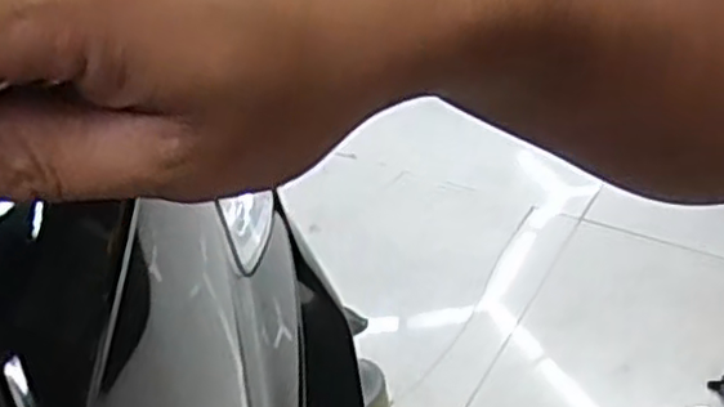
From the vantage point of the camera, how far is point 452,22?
0.21 m

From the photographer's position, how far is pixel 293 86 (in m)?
0.18

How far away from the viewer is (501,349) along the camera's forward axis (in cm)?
129.2

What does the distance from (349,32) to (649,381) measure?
1221 mm

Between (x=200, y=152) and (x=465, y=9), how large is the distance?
77 millimetres

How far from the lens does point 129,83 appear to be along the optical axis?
0.17 metres

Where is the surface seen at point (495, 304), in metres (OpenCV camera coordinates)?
(0.212, 0.158, 1.295)

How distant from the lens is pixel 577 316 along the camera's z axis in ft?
4.24

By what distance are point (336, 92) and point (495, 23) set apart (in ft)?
0.16

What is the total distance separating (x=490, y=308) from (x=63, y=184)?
1.15 metres

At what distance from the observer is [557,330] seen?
50.98 inches

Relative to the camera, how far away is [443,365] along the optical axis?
4.139ft

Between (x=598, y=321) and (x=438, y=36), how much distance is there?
1.16 metres

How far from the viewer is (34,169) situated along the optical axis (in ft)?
0.59

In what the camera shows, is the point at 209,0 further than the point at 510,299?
No

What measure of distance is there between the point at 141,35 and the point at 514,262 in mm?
1153

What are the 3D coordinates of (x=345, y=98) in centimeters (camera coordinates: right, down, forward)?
(-0.3, -2.5, 19.7)

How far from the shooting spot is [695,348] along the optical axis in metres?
1.26

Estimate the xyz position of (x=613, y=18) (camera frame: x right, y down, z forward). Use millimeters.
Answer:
(76, -55, 243)
